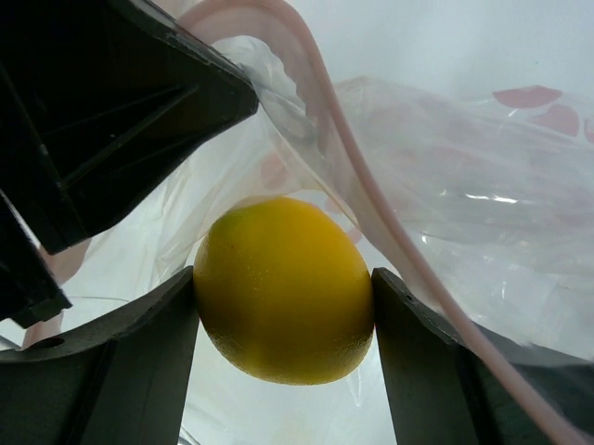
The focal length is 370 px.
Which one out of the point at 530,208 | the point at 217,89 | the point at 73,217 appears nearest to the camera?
the point at 73,217

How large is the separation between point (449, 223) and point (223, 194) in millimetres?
188

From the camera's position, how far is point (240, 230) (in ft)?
0.38

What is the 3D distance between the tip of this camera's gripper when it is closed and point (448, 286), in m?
0.20

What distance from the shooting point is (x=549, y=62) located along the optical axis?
0.28m

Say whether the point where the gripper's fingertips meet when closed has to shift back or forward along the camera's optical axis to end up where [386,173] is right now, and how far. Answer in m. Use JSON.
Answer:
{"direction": "forward", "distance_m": 0.153}

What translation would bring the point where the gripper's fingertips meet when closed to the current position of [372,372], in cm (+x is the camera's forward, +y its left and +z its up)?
(15.2, -6.7, -10.2)

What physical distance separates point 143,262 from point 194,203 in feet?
0.24

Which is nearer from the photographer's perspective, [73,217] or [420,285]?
[73,217]

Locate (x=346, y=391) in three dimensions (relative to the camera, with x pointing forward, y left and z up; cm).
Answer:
(30.4, -4.2, -13.9)

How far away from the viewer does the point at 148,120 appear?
9.8 centimetres

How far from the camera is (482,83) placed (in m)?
0.29

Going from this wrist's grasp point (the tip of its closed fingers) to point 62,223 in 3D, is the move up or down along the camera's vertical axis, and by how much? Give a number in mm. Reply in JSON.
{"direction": "up", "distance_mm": 21}

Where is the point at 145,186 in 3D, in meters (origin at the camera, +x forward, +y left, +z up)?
(0.108, 0.045, 0.012)

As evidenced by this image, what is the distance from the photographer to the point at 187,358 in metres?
0.12

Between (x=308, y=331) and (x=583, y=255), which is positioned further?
(x=583, y=255)

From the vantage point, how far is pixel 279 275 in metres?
0.11

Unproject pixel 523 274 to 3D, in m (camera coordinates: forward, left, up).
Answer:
(0.295, -0.186, -0.040)

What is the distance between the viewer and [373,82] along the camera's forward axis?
11.84 inches

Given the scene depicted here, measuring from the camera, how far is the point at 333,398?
12.00 inches

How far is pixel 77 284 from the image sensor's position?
0.34 metres

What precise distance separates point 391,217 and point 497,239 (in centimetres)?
8.6

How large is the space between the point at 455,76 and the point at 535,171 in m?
0.10

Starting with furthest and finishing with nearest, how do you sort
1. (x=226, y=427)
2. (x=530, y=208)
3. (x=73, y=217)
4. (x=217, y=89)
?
(x=226, y=427), (x=530, y=208), (x=217, y=89), (x=73, y=217)

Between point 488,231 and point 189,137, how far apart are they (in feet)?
0.84

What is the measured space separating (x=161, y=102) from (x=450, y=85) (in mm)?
266

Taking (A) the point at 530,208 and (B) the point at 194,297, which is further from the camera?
(A) the point at 530,208
